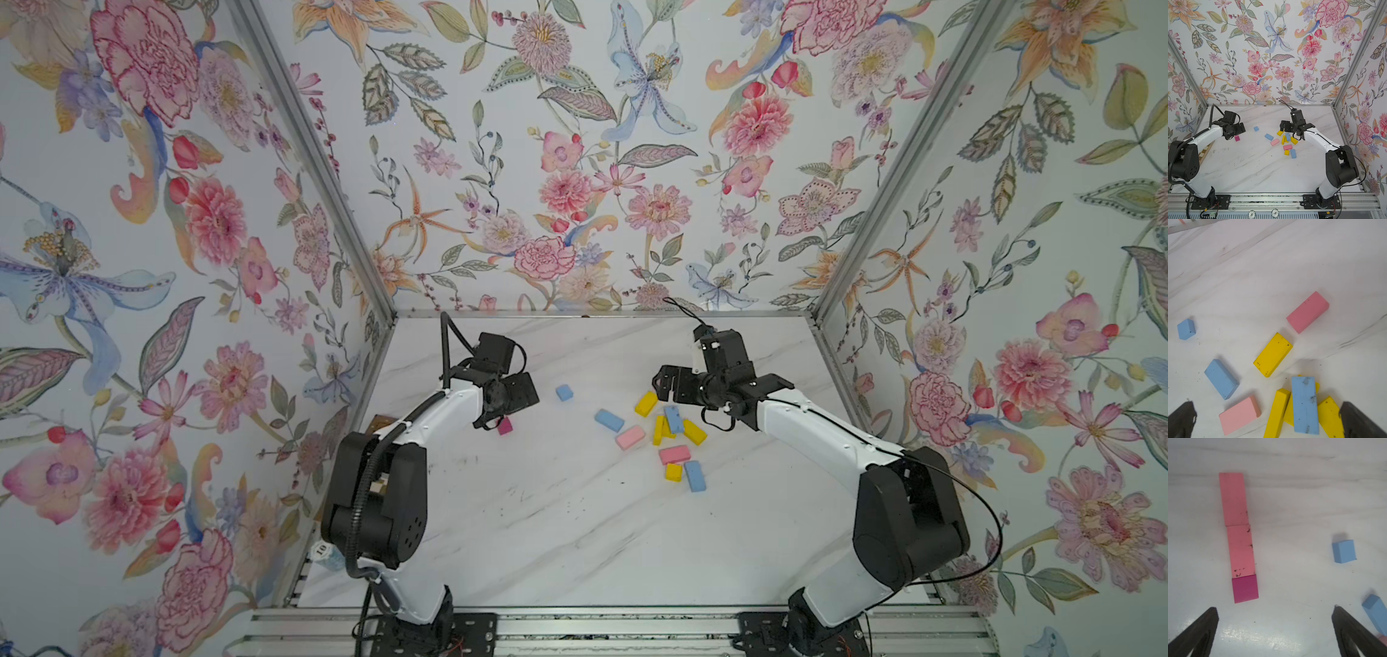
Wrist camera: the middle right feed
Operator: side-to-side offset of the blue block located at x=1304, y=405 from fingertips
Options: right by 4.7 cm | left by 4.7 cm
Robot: right by 4.7 cm
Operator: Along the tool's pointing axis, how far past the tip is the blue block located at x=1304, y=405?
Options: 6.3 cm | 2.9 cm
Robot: 6.3 cm
